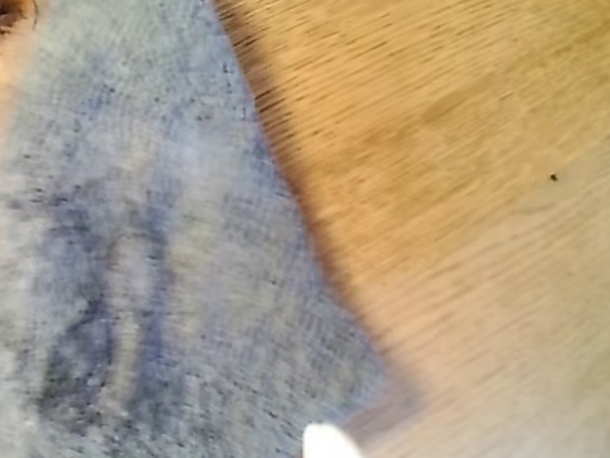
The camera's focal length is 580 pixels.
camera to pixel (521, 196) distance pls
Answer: 25.1 centimetres
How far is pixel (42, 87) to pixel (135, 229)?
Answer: 6.9 centimetres
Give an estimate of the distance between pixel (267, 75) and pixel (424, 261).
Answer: 10.2 centimetres
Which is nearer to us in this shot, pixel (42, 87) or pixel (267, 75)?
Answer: pixel (42, 87)
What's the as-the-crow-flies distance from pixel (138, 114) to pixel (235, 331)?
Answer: 9.4 centimetres
